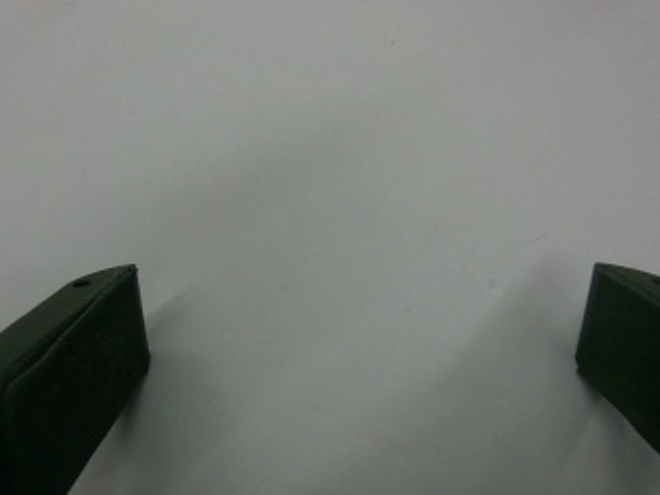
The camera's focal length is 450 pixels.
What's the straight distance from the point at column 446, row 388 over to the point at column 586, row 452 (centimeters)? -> 3.5 cm
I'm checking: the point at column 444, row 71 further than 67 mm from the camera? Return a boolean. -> True
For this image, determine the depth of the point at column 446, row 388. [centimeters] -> The point at column 446, row 388 sits about 11.0 cm away.
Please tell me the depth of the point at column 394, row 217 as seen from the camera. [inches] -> 5.0 in from the camera.
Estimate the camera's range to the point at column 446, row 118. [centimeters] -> Looks like 14.3 cm.
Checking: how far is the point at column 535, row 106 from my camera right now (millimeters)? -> It's about 147 mm away.
